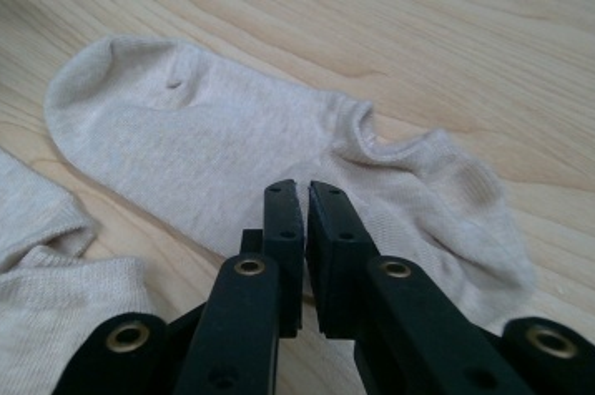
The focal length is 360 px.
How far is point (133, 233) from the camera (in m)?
0.121
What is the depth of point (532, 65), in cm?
17.1
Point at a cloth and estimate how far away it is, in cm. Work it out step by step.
Position in the image: (175, 125)
Edges: (48, 97), (526, 254)
Size in the image = sqrt((526 - 48)**2 + (254 - 97)**2) = 503 px
Physical size ~ 18.0 cm
Depth = focal length * physical size / size in the image = 360 * 18.0 / 503 = 12.9 cm
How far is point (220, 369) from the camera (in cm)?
4.7
